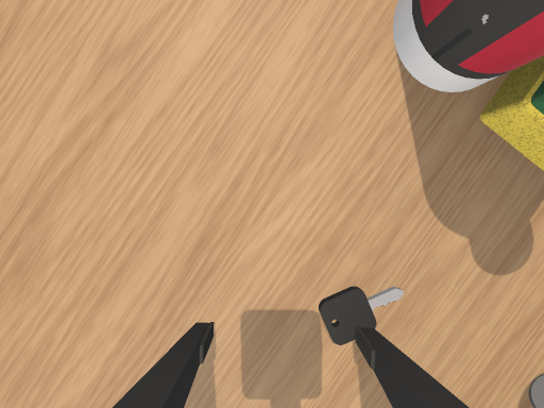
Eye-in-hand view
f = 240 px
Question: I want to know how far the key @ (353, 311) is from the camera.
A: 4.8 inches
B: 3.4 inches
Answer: A

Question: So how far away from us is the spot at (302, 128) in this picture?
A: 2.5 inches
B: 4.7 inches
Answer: B

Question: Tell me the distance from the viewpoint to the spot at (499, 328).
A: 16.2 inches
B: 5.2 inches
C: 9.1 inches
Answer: B

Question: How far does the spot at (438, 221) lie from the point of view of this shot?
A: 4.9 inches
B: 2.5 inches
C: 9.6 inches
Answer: A

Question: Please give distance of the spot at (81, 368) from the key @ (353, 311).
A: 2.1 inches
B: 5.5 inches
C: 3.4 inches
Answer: B

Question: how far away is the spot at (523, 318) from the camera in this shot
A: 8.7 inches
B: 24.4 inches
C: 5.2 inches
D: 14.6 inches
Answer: C

